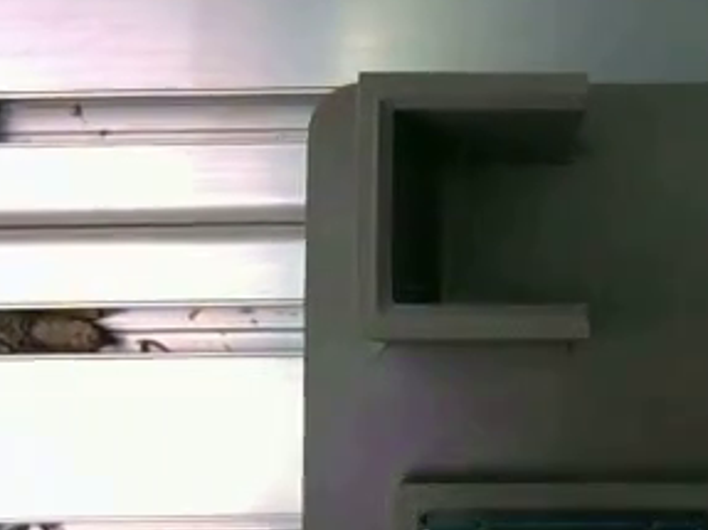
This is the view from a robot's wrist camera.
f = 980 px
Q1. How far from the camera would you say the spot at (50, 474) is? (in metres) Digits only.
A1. 0.192

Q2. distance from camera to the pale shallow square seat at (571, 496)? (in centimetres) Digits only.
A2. 16.1

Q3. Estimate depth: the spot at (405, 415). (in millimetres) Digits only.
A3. 177

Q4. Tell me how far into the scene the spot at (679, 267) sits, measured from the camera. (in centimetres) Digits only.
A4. 17.2

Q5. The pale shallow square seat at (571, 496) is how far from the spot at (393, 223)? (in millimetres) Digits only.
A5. 57

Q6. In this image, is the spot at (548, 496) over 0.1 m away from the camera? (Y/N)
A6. Y

